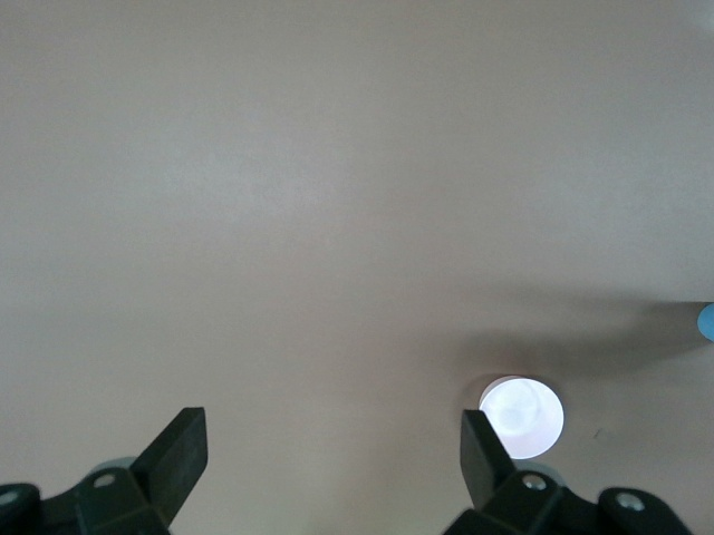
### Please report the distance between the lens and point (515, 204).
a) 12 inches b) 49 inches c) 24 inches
c)

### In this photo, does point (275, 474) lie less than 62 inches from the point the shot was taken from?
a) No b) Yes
b)

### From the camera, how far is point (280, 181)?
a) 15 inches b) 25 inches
b)

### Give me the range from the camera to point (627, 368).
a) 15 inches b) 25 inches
b)

